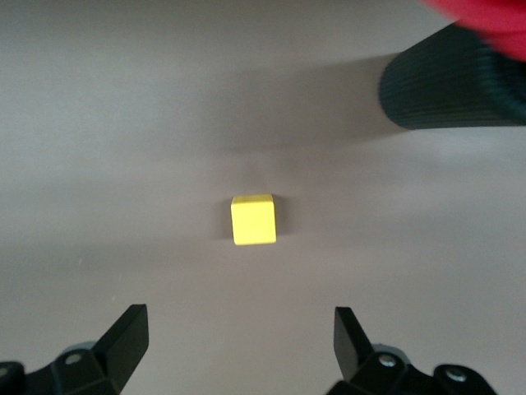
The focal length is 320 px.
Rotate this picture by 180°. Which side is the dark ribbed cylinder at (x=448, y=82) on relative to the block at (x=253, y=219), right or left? left
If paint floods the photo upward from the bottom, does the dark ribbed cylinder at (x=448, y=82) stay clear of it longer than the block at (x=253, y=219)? yes
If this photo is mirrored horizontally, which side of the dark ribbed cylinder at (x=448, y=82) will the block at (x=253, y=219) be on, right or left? right
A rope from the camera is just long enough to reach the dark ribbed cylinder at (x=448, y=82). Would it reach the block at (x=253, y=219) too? no
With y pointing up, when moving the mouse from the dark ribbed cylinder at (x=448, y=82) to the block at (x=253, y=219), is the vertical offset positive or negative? negative
